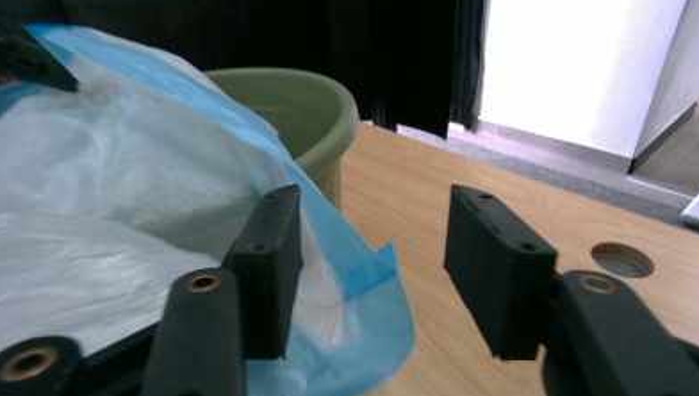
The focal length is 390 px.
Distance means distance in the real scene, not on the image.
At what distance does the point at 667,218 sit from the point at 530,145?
0.618 metres

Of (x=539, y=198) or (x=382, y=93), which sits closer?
(x=539, y=198)

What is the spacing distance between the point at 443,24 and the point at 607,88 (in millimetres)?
693

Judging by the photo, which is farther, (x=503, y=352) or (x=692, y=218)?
(x=692, y=218)

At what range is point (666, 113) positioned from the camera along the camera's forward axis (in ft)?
5.408

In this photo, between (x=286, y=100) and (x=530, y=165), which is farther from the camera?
(x=530, y=165)

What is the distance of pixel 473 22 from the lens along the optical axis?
1713mm

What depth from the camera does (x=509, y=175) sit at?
0.509 meters

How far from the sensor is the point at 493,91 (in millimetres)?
1841

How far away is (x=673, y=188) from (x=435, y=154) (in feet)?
4.655

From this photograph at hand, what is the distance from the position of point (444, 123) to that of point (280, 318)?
5.533 feet

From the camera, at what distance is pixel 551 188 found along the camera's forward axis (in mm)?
477

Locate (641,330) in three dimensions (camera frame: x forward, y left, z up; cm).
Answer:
(5.6, -4.2, -1.9)

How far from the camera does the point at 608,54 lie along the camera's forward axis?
1455mm

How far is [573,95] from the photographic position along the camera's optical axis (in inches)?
63.19

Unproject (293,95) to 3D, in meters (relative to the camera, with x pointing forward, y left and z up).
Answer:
(0.283, 0.041, 0.075)

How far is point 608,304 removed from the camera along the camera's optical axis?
0.062 m

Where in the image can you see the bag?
[79,202]
